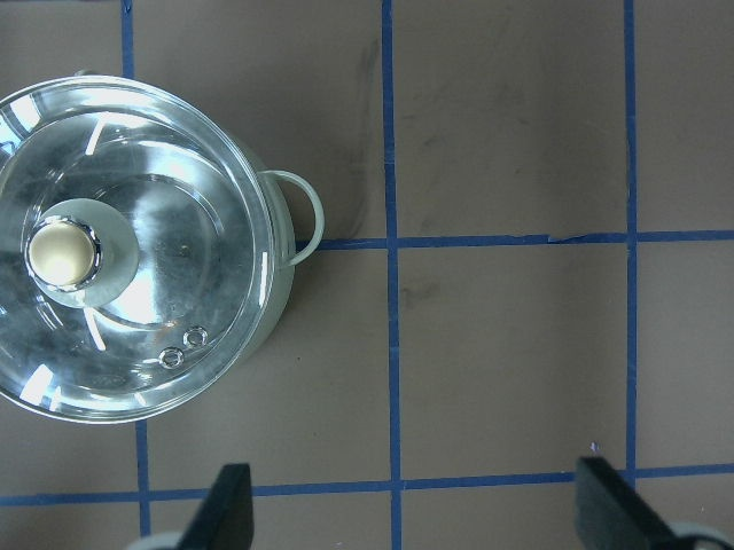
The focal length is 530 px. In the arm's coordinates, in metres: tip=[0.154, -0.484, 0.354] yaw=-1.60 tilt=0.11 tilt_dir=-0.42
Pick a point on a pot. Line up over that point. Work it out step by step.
Pot: pixel (149, 258)
Where the gripper would land: (369, 337)
Offset right in the image: about -0.177 m
Offset up in the image: about 0.075 m
Image right, in the arm's axes = (cos(yaw), sin(yaw)) = (cos(-1.60), sin(-1.60)) = (-0.029, -1.000)
Image up, in the arm's axes = (-sin(yaw), cos(yaw)) = (1.000, -0.029)
Move = offset right * image right + offset up * image up = -0.177 * (-0.029, -1.000) + 0.075 * (1.000, -0.029) = (0.080, 0.175) m
New position = tip + move = (0.154, -0.484) + (0.080, 0.175) = (0.234, -0.309) m
Distance to move = sqrt(0.080^2 + 0.175^2) = 0.192 m
Lined up before the move (within 0.02 m)? 0.192 >= 0.02, so no
